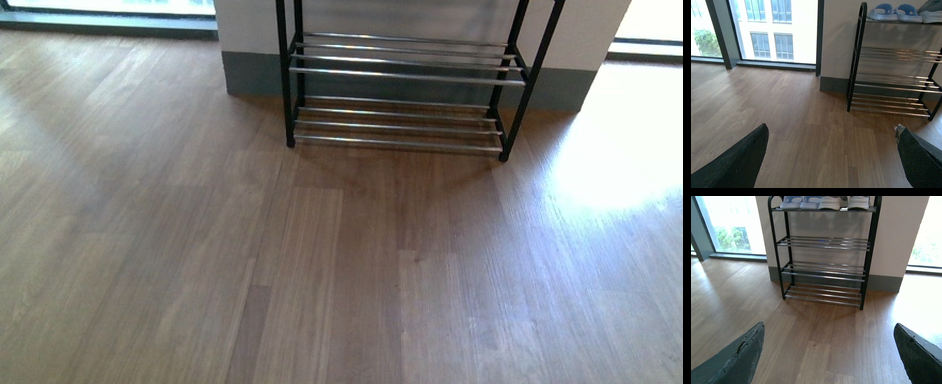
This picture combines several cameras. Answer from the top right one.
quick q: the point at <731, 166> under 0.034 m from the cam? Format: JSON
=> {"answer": false}
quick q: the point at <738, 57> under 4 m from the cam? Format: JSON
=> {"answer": true}
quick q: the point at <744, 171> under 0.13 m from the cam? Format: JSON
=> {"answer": true}
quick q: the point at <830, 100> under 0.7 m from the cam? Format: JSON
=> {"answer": false}
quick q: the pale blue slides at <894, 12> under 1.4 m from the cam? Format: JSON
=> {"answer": true}
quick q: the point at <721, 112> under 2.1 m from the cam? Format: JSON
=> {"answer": true}
